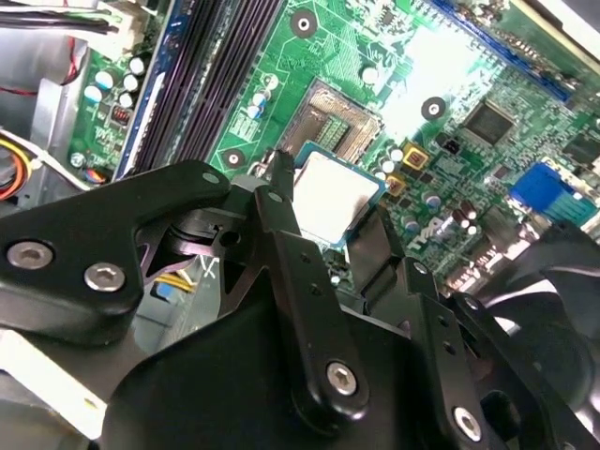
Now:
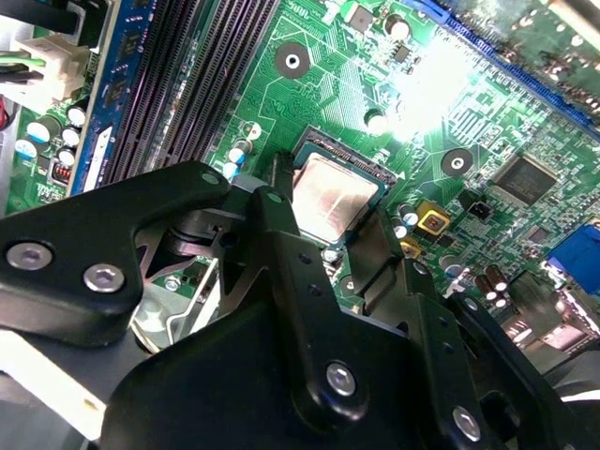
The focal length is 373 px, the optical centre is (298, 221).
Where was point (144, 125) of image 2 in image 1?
[187, 75]
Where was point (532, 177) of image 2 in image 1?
[493, 121]
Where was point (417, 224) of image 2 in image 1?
[402, 160]
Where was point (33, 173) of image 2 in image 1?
[93, 118]
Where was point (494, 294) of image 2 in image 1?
[467, 222]
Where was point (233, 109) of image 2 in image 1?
[257, 63]
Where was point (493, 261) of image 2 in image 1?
[466, 196]
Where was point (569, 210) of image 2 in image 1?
[525, 150]
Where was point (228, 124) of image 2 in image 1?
[252, 76]
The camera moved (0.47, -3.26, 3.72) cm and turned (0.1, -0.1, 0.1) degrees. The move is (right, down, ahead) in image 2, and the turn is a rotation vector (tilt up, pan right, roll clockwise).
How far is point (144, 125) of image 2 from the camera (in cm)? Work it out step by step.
Same point in image 1: (187, 75)
Lens distortion: small
Corrected for the turn = (187, 75) rotated by (-0.1, 0.1, -0.1) degrees = (188, 76)
Parallax in y = 76 − 125 = -49 px
Pixels from centre = 76 − 221 = -145 px
Depth = (focal length × move down − pixels from centre × move ahead) ÷ parallax = (373 × (-3.26) − (-145) × 3.72) ÷ (-49) = (-1215.98 − (-539.4)) ÷ (-49) = -676.58 ÷ (-49) = 13.8 cm
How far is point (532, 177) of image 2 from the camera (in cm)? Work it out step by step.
Same point in image 1: (493, 121)
Lens distortion: small
Corrected for the turn = (493, 121) rotated by (-0.1, 0.1, -0.1) degrees = (494, 121)
Parallax in y = 121 − 177 = -56 px
Pixels from centre = 121 − 221 = -100 px
Depth = (focal length × move down − pixels from centre × move ahead) ÷ parallax = (373 × (-3.26) − (-100) × 3.72) ÷ (-56) = (-1215.98 − (-372)) ÷ (-56) = -843.98 ÷ (-56) = 15.1 cm
